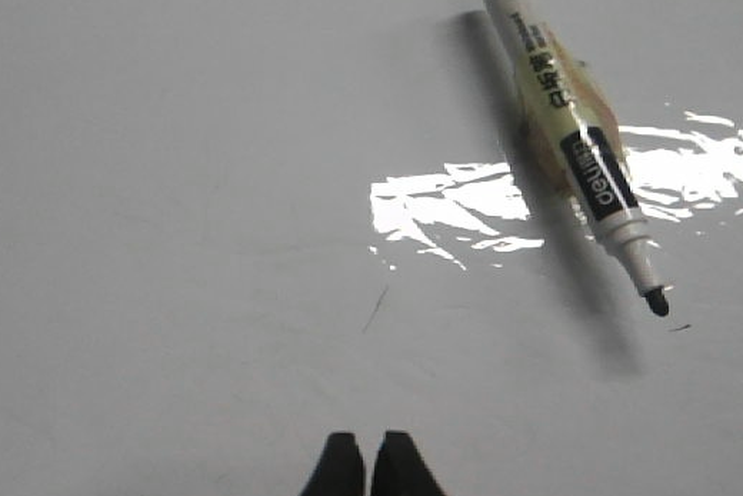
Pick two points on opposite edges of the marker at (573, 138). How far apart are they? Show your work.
Physical span ≈ 2.6 cm
Endpoints: (537, 157), (613, 119)
Span in pixels = √((613 - 537)² + (157 - 119)²) = 85 px
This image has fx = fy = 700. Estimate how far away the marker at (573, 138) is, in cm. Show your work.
Distance = focal length × physical span / span in pixels = 700 × 2.6 / 85 = 21.4 cm
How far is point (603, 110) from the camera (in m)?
0.223
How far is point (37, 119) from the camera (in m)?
0.241
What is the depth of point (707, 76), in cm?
24.8
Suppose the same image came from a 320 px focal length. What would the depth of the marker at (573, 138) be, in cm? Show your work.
Distance = focal length × physical span / span in pixels = 320 × 2.6 / 85 = 9.8 cm
